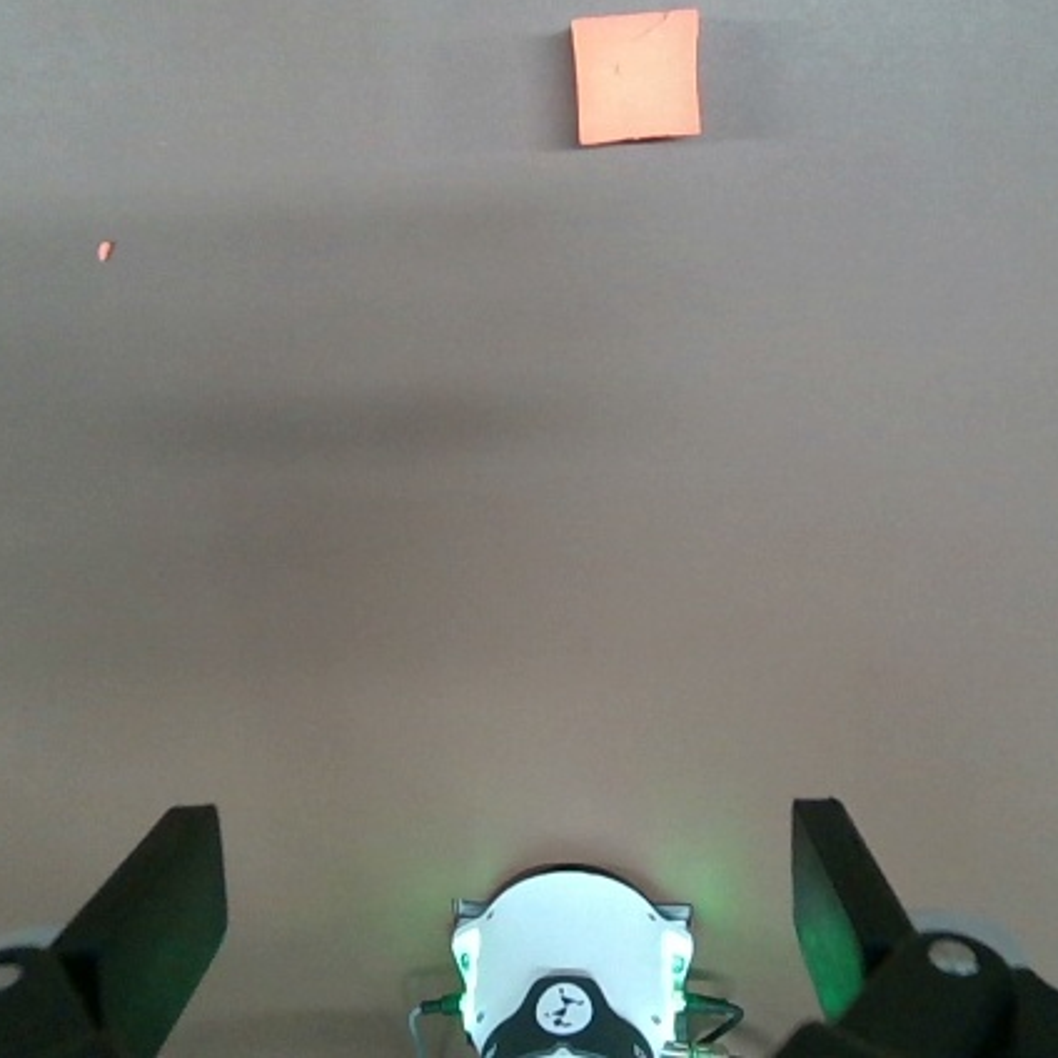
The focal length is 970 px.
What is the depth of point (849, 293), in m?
0.569
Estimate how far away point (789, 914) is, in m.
0.764
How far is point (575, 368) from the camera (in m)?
0.594
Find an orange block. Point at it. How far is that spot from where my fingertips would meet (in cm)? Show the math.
Where the fingertips would meet: pixel (509, 814), depth ≈ 16.4 cm
Orange block: pixel (635, 58), depth ≈ 48.8 cm
Forward = object depth − fingertip depth = 48.8 − 16.4 = 32.4 cm
Right of the fingertips ≈ 4.2 cm
Down from the fingertips ≈ -26.5 cm
Distance = √(forward² + right² + down²) = √(32.4² + 4.2² + (-26.5)²) = 42.1 cm
